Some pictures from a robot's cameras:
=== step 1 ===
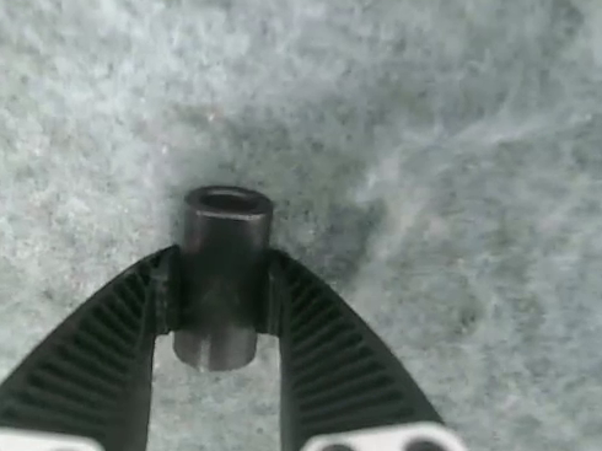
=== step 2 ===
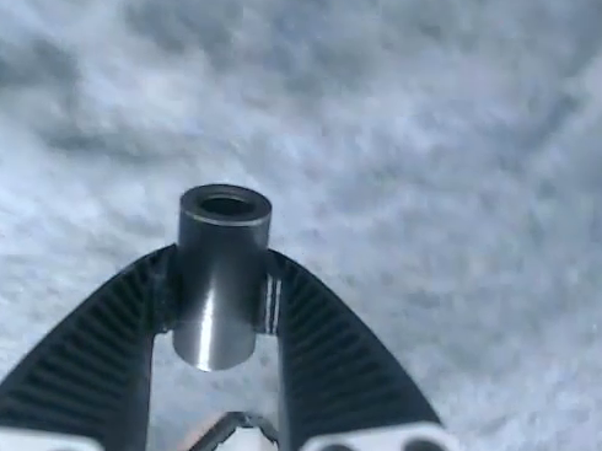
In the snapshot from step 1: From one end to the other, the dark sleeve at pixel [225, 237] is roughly 0.039 m.
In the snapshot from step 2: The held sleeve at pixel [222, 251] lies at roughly 0.107 m from the camera.
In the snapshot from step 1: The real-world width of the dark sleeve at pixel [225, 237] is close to 0.016 m.
